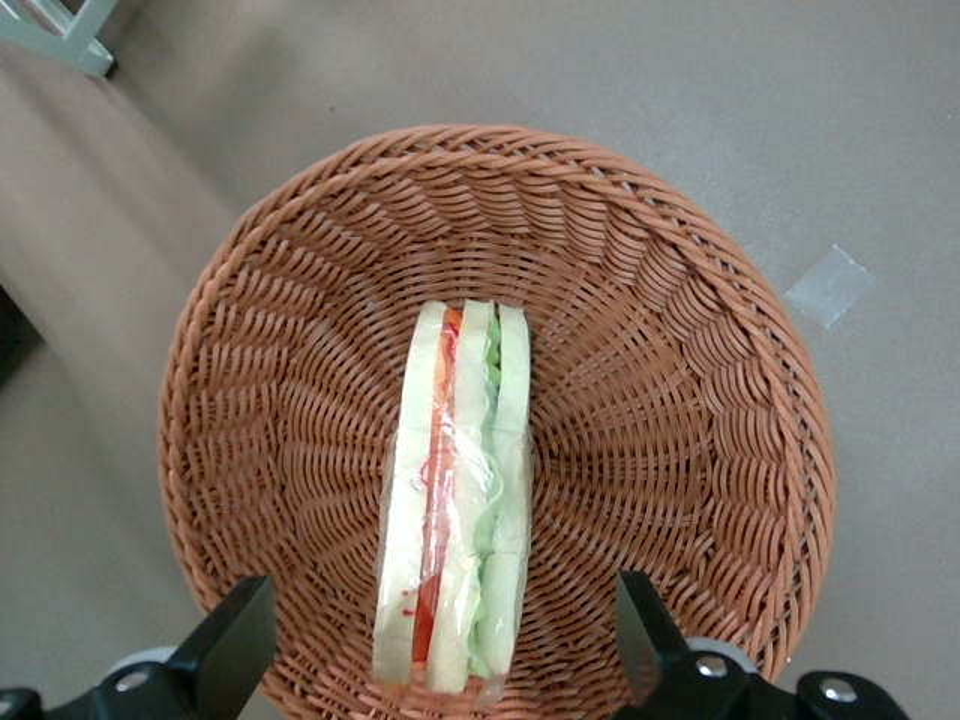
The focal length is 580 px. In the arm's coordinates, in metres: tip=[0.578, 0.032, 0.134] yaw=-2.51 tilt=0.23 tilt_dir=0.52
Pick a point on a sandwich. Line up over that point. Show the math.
Sandwich: at (453, 503)
Where the gripper would land: (473, 505)
Error right in the image ≈ -0.007 m
Error up in the image ≈ 0.000 m
Image right, in the arm's axes = (cos(yaw), sin(yaw)) = (cos(-2.51), sin(-2.51)) = (-0.807, -0.590)
Image up, in the arm's axes = (-sin(yaw), cos(yaw)) = (0.590, -0.807)
Move = error right · image right + error up · image up = -0.007 · (-0.807, -0.590) + 0.000 · (0.590, -0.807) = (0.006, 0.004) m
Goal = tip + move = (0.578, 0.032) + (0.006, 0.004) = (0.584, 0.036) m
Distance to move = √(0.006² + 0.004²) = 0.007 m
Already lined up (within 0.02 m)? 0.007 < 0.02, so yes
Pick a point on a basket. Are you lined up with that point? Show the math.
Basket: at (722, 375)
Where the gripper would land: (473, 505)
Error right in the image ≈ 0.089 m
Error up in the image ≈ 0.037 m
Image right, in the arm's axes = (cos(yaw), sin(yaw)) = (cos(-2.51), sin(-2.51)) = (-0.807, -0.590)
Image up, in the arm's axes = (-sin(yaw), cos(yaw)) = (0.590, -0.807)
Move = error right · image right + error up · image up = 0.089 · (-0.807, -0.590) + 0.037 · (0.590, -0.807) = (-0.050, -0.082) m
Goal = tip + move = (0.578, 0.032) + (-0.050, -0.082) = (0.528, -0.050) m
Distance to move = √((-0.050)² + (-0.082)²) = 0.096 m
Lined up (within 0.02 m)? 0.096 ≥ 0.02, so no
